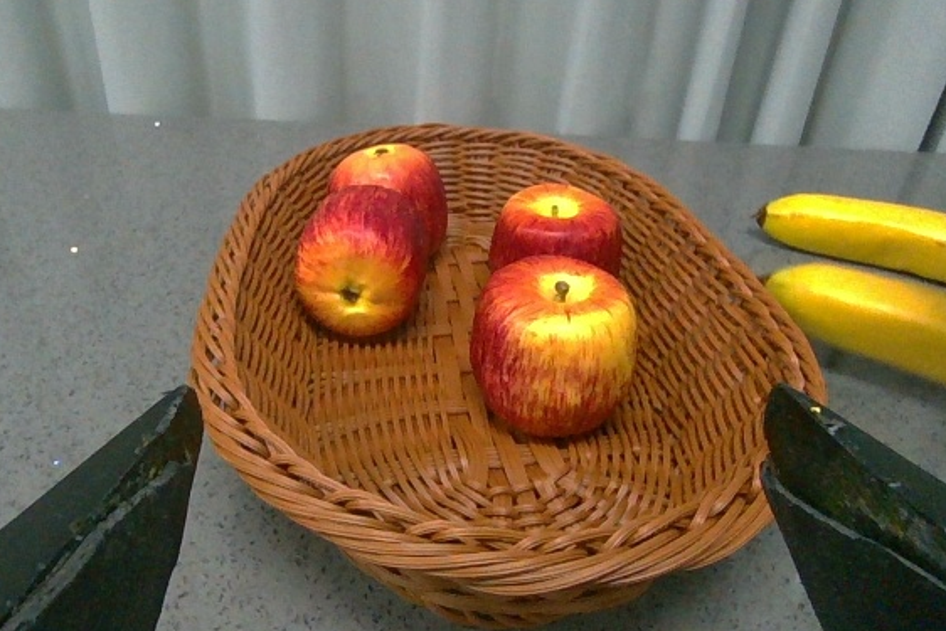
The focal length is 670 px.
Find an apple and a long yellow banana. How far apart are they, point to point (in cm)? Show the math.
Apple: pixel (552, 339), depth ≈ 25.2 cm
Long yellow banana: pixel (859, 229), depth ≈ 43.8 cm
Offset in the image plane ≈ 24.6 cm
Depth offset = 43.8 - 25.2 = 18.6 cm
Distance = √(offset in the image plane² + depth offset²) = √(24.6² + 18.6²) = 30.8 cm
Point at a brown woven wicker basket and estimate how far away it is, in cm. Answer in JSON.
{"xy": [638, 522], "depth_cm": 18.0}
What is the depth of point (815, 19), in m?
0.60
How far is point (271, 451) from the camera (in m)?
0.20
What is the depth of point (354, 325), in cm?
32.5
